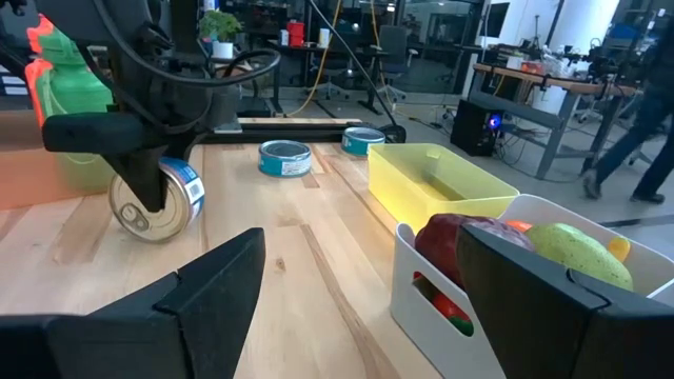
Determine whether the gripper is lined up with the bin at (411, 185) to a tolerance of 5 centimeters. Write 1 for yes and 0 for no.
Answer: 0
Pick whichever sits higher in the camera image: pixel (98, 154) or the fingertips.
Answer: pixel (98, 154)
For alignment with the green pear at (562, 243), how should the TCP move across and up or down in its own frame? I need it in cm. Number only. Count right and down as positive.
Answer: +15.0, +6.5
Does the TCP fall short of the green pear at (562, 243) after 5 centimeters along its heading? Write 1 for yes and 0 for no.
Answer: 1
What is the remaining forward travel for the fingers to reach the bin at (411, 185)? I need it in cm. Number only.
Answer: 27.9
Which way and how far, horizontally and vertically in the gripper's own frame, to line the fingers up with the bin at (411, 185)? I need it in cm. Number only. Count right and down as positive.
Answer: +7.8, +8.3
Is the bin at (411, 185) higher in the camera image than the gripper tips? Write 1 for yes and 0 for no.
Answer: 1
